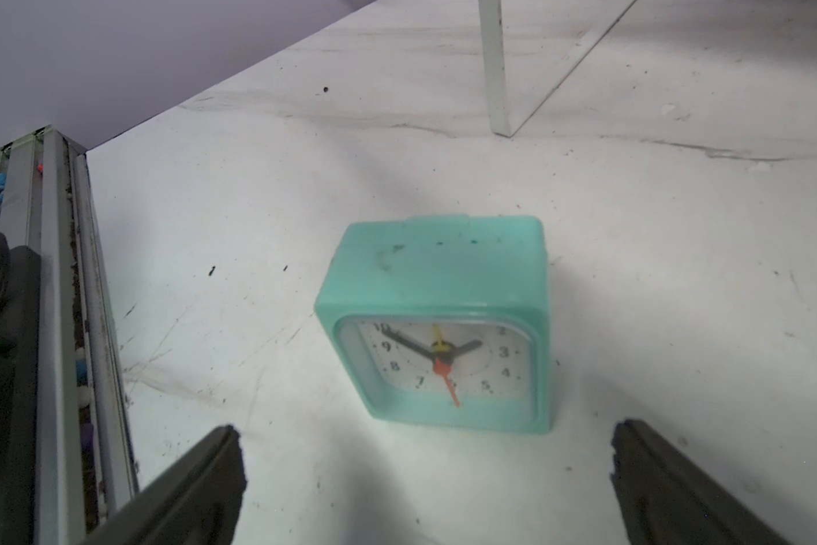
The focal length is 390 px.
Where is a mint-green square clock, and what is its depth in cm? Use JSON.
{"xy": [433, 306], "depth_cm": 9.2}
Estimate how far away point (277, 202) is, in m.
0.237
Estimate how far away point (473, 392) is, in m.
0.118
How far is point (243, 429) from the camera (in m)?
0.147
